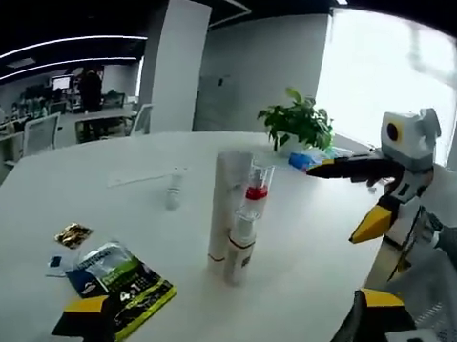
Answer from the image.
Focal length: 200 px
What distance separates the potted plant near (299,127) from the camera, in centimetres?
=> It's about 90.3 cm away.
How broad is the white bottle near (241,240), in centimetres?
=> 3.3 cm or so.
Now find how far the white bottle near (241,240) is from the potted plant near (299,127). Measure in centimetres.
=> Estimated: 84.1 cm.
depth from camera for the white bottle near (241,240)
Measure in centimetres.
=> The depth is 24.0 cm.
